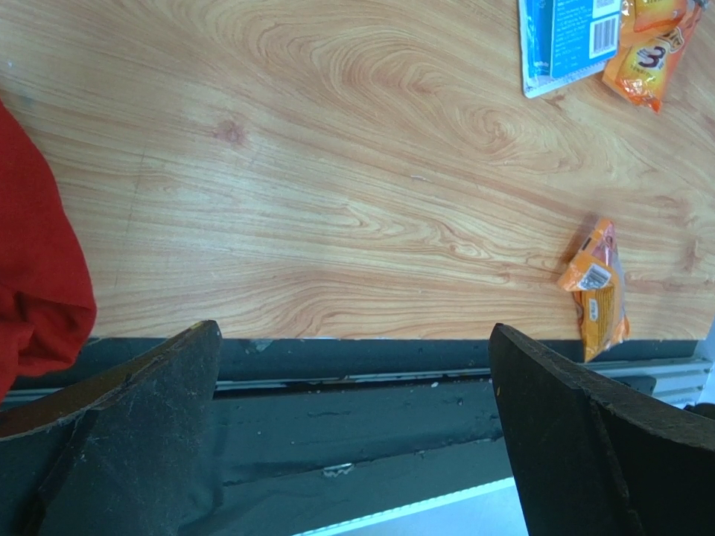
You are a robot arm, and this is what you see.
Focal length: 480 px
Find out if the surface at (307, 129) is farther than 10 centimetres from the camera Yes
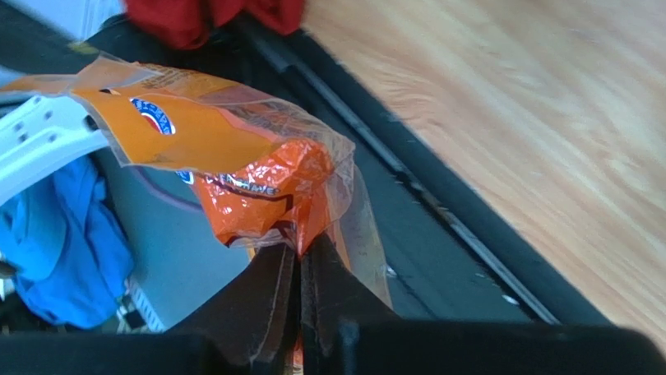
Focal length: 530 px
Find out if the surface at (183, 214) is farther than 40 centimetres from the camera Yes
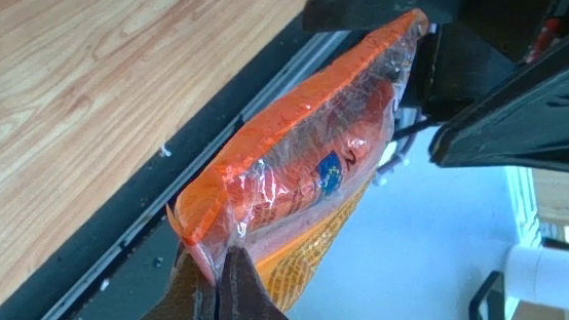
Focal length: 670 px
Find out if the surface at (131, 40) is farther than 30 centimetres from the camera Yes
